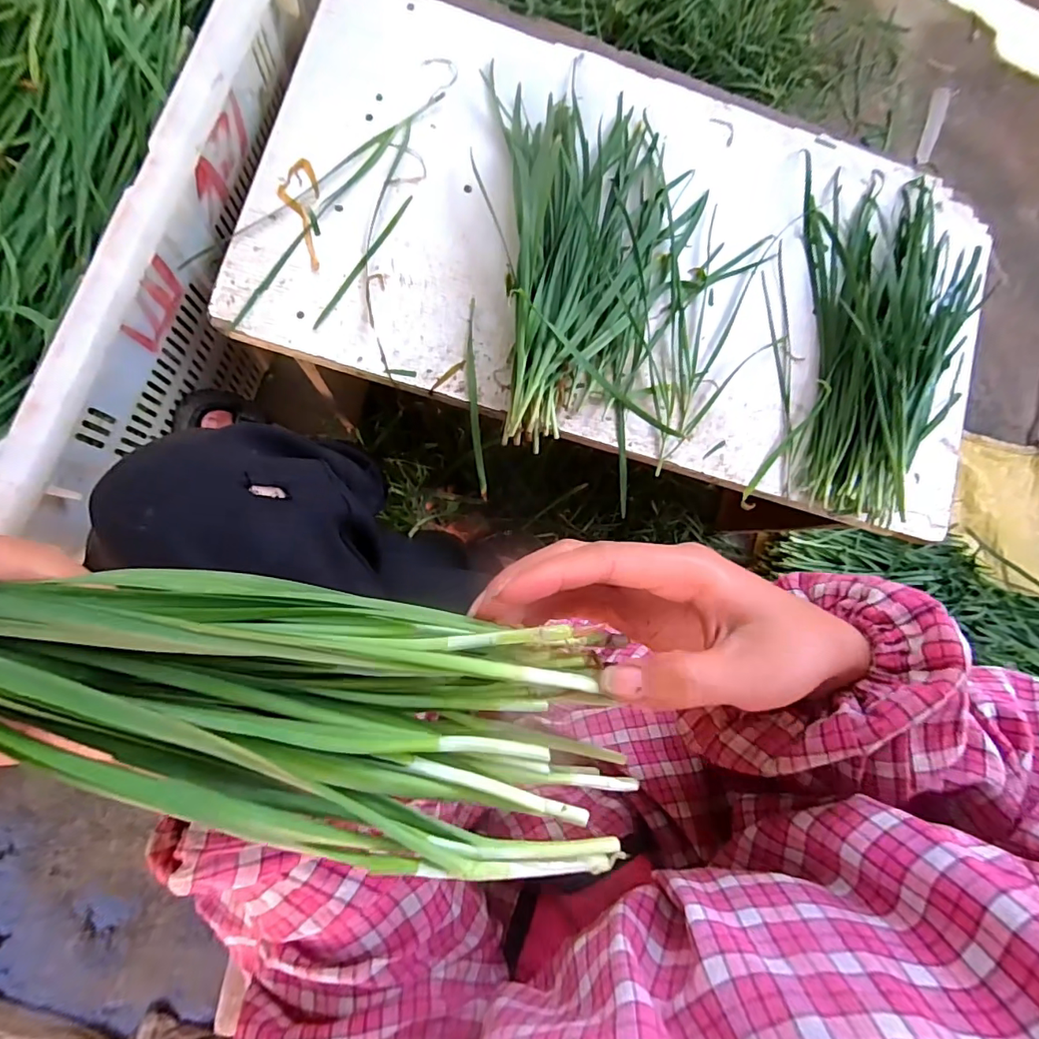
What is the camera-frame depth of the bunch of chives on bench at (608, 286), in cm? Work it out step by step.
Opposite edges: (491, 66), (511, 442)
Actual span across the view ≈ 34.5 cm
Span in the image = √((511 − 491)² + (442 − 66)²) = 377 px
Focal length ≈ 510 px
Depth = focal length × actual span / span in the image = 510 × 34.5 / 377 = 46.7 cm
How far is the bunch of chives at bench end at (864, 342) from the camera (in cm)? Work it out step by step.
Opposite edges: (919, 177), (857, 519)
Actual span across the view ≈ 33.9 cm
Span in the image = √((919 − 857)² + (519 − 177)²) = 348 px
Depth = focal length × actual span / span in the image = 510 × 33.9 / 348 = 49.7 cm
